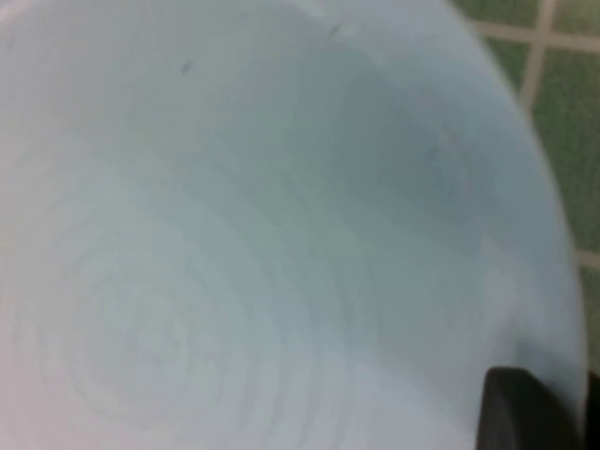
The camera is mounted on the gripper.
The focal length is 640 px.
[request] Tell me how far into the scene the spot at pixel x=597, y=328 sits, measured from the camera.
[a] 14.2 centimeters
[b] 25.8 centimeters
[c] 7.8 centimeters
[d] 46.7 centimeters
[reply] a
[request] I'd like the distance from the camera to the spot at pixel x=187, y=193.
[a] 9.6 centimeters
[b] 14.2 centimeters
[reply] b
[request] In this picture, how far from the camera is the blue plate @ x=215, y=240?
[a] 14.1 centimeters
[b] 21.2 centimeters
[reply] a
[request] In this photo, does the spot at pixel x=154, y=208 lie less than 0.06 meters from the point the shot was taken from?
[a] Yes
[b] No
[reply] b
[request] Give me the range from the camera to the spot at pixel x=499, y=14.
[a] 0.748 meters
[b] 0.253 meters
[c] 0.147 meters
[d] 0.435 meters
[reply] c
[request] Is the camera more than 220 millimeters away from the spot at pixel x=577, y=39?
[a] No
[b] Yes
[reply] a
